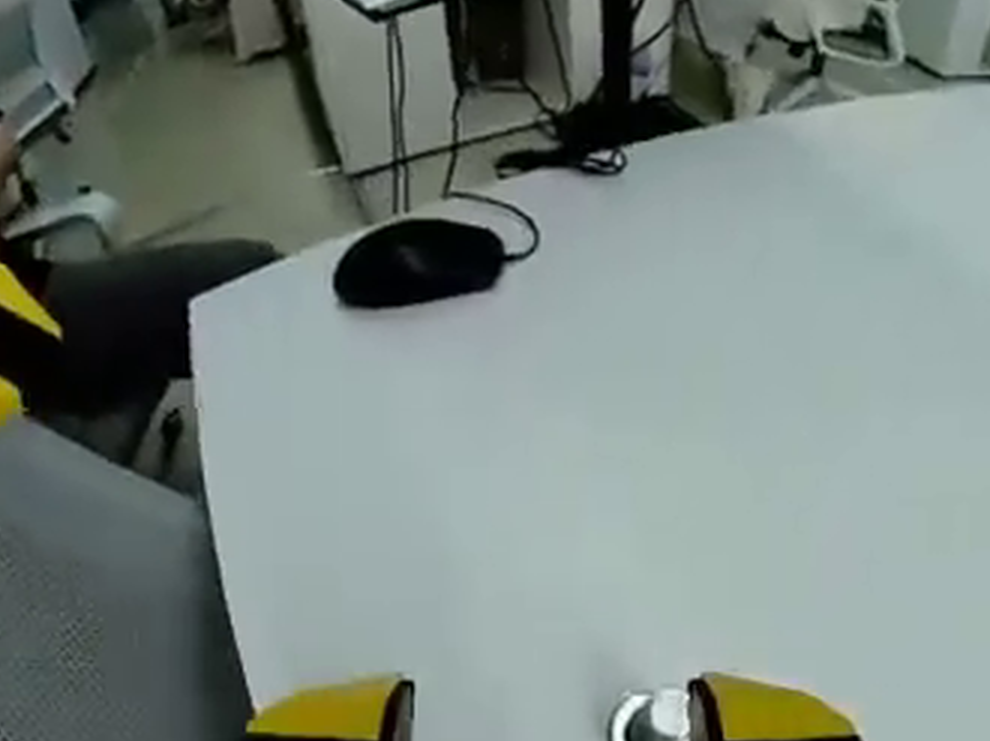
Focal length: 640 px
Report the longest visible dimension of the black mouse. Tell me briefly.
In the real world, the longest dimension of the black mouse is about 108 mm.
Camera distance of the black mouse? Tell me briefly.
Relative to the camera, the black mouse sits at a depth of 389 mm.
